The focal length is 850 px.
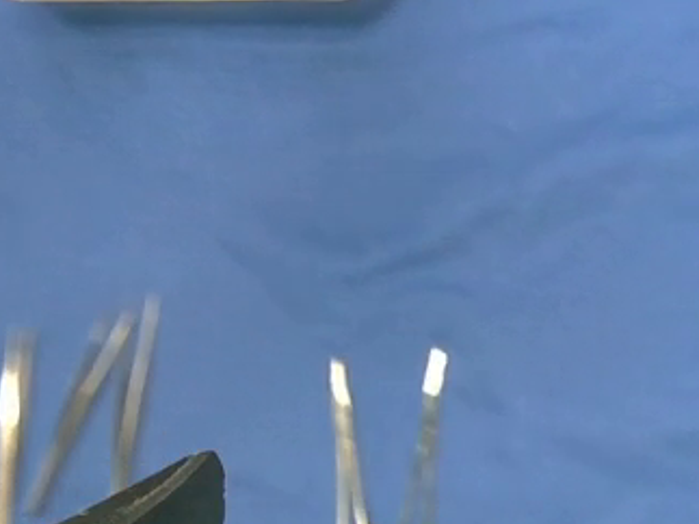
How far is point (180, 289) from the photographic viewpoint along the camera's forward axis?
0.500 m

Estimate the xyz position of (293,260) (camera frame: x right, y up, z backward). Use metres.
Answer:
(-0.030, 0.000, -0.478)

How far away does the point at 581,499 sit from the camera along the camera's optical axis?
15.70 inches

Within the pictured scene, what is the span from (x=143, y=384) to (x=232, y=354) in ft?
0.189

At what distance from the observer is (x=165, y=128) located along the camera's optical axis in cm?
52.2

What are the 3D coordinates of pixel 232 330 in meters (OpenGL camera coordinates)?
(-0.064, -0.038, -0.484)

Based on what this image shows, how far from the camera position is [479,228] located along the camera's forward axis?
0.442 meters

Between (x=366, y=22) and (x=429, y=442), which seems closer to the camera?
(x=429, y=442)

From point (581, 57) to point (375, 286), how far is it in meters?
0.158

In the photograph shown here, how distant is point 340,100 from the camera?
484mm

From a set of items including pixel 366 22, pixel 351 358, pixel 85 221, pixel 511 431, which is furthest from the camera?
pixel 85 221

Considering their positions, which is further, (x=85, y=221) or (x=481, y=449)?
(x=85, y=221)

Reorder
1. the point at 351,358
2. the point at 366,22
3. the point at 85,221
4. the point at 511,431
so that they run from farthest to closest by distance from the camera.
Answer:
1. the point at 85,221
2. the point at 366,22
3. the point at 351,358
4. the point at 511,431

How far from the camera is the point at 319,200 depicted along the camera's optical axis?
1.570 feet

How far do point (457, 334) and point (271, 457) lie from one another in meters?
0.122

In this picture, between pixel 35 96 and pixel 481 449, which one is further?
pixel 35 96

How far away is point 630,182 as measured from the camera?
0.417 meters

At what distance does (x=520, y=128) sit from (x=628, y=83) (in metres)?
0.058

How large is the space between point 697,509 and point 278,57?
13.03 inches

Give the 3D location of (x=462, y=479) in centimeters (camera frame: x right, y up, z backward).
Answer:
(5.7, -11.0, -42.2)

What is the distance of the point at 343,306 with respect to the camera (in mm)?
462

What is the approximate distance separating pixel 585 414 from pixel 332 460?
0.448 ft

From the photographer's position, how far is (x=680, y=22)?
423 millimetres
